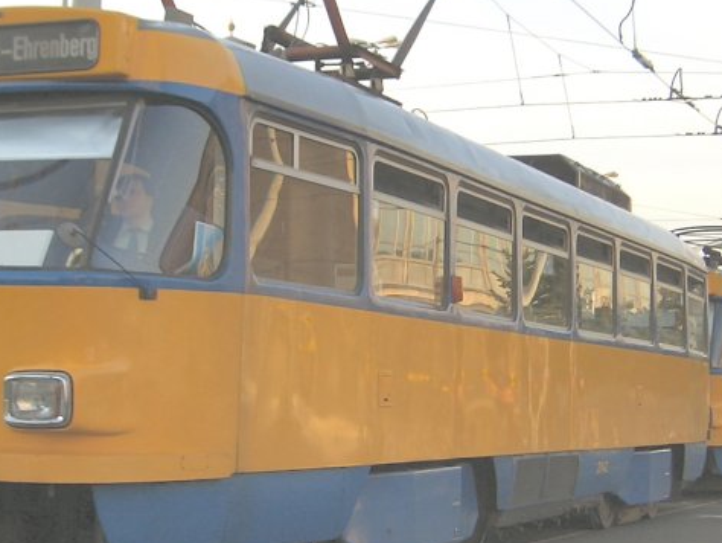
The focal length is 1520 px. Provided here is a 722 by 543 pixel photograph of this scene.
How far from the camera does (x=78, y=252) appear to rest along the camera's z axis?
8.12 meters

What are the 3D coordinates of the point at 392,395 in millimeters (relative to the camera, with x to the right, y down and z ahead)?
(214, 850, 10395)

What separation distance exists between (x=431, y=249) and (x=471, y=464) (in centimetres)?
198

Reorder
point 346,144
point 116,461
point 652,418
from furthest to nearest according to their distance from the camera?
point 652,418 > point 346,144 > point 116,461

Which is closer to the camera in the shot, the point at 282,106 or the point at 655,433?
the point at 282,106

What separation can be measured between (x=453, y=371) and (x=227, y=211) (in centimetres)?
329

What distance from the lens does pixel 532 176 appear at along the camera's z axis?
44.4 ft

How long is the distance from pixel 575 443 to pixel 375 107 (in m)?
5.06

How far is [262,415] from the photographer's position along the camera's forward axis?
8.83 metres

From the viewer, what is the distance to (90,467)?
7929 millimetres

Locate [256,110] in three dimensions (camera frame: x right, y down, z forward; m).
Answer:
(-0.61, -0.94, 8.97)

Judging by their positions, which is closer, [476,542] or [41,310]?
[41,310]

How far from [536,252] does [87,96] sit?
5.84 m

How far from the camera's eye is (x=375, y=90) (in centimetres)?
1165

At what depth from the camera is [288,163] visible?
928 cm

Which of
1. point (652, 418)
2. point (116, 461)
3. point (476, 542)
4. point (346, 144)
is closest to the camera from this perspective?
point (116, 461)

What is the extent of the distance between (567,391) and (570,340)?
0.48 m

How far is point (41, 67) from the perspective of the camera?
8.50 meters

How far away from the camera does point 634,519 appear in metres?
17.4

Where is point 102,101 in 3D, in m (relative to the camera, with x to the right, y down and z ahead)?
(-1.42, -0.93, 8.45)

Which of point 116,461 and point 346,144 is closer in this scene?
point 116,461

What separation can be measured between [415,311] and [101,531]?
11.2ft

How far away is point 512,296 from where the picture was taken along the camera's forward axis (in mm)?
12775
